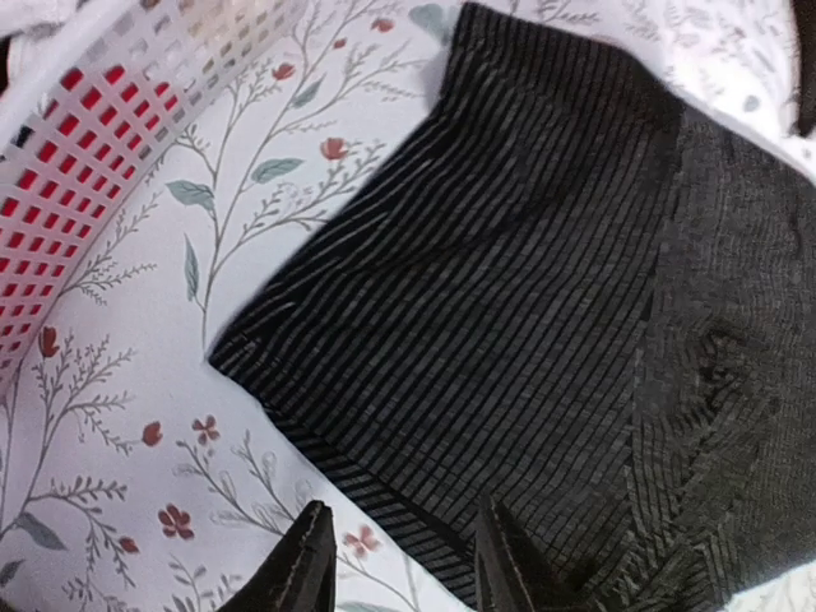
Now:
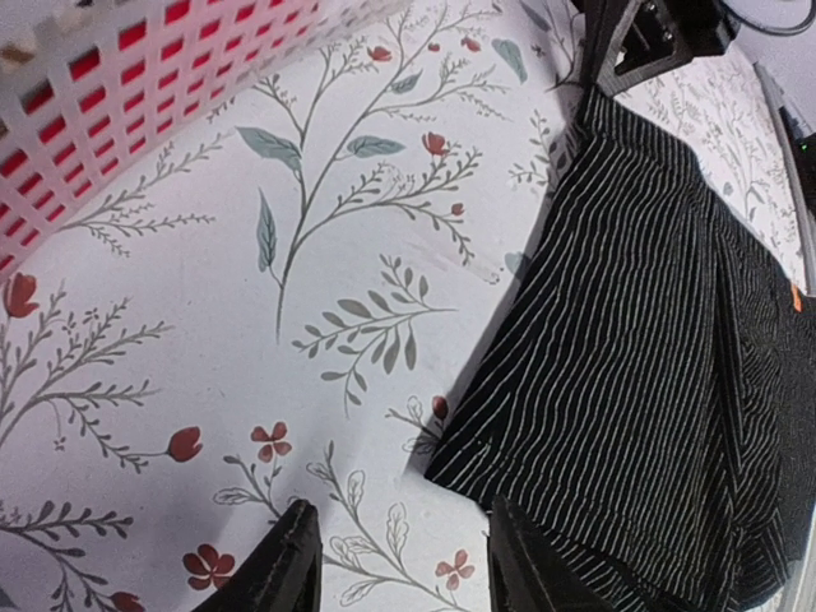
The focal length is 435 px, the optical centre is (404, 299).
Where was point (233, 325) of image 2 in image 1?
[174, 345]
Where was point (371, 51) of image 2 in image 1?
[276, 71]
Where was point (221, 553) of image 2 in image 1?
[181, 511]
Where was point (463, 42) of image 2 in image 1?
[374, 25]
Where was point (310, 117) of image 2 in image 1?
[221, 158]
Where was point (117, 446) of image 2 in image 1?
[113, 437]
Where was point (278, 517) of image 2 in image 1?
[215, 486]
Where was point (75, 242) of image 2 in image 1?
[74, 299]
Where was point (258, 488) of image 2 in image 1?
[200, 465]
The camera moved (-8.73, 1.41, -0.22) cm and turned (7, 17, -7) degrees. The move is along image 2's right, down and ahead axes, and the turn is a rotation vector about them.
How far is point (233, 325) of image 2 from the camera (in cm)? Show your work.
Match in image 1: (174, 345)
Lens distortion: too large to triangulate
Estimated depth ≈ 12.6 cm
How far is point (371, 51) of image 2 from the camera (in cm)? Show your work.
Match in image 1: (276, 71)
Lens distortion: too large to triangulate
Estimated depth ≈ 17.4 cm
